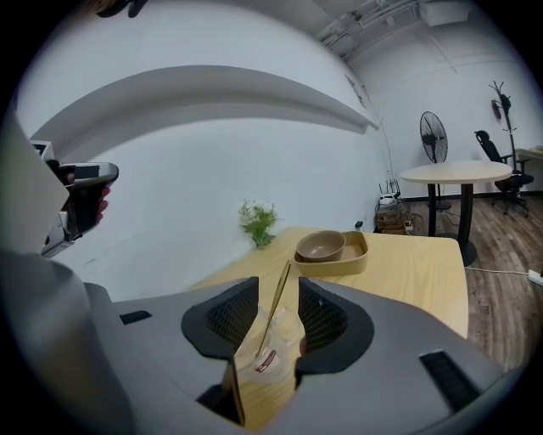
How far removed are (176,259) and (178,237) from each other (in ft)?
0.267

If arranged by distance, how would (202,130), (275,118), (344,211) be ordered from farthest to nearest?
(344,211)
(275,118)
(202,130)

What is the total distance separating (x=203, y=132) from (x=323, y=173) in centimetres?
74.5

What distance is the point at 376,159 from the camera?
1599 millimetres

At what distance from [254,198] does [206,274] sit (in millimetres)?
372

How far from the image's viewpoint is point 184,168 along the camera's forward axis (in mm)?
393

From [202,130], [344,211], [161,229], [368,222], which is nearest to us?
[161,229]

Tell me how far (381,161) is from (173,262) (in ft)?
9.212

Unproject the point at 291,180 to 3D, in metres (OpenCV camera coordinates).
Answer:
(0.093, -0.184, 0.664)

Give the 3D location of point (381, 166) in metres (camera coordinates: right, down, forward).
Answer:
(1.820, -0.833, 1.717)

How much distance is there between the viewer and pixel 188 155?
0.398 metres

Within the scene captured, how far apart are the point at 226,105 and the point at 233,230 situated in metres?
0.571

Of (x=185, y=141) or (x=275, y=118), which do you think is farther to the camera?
(x=275, y=118)

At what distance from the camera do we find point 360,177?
1.198 meters

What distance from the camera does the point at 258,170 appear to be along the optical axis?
0.559 metres

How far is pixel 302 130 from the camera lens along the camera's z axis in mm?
729

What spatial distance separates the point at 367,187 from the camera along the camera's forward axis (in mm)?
1331

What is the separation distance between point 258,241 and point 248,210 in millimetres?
152

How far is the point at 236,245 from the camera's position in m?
0.508

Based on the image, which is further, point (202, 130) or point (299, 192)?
point (299, 192)

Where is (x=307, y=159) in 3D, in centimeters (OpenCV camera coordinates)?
(20.7, -34.5, 74.0)

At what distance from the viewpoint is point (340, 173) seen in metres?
0.957
